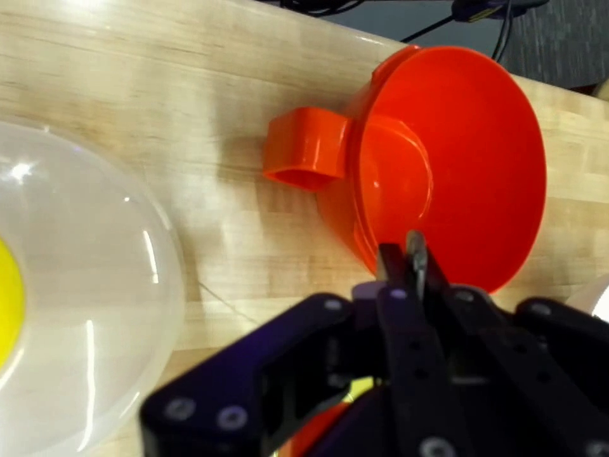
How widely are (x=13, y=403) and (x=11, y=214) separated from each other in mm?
88

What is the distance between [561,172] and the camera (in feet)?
1.333

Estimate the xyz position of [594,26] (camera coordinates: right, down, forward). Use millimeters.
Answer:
(1298, -904, 2028)

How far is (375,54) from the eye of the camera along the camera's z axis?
12.21 inches

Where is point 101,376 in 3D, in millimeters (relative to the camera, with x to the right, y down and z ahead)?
(-102, 75, 240)

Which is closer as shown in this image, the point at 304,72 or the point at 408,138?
the point at 304,72

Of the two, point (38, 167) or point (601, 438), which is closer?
point (601, 438)

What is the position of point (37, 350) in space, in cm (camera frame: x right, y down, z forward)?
(-12.7, 5.8, 22.8)

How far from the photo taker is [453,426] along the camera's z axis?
0.237 ft

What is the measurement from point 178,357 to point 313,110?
0.152 metres

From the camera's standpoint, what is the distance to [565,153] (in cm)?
40.9

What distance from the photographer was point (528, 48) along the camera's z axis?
183.3 cm

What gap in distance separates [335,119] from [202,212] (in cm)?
9.5

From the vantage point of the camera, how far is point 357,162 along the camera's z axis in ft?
0.711

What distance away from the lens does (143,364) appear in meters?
0.249

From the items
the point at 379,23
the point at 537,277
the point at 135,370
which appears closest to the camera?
the point at 135,370

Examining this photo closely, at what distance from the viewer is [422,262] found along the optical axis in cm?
14.8

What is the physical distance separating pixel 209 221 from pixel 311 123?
0.088 metres

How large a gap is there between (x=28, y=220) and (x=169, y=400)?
175 mm

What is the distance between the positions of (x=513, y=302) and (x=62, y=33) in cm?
36.2

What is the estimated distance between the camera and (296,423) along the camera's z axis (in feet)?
0.357

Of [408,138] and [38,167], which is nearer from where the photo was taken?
[38,167]

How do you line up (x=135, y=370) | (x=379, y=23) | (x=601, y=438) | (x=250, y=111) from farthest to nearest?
(x=379, y=23) > (x=250, y=111) > (x=135, y=370) > (x=601, y=438)
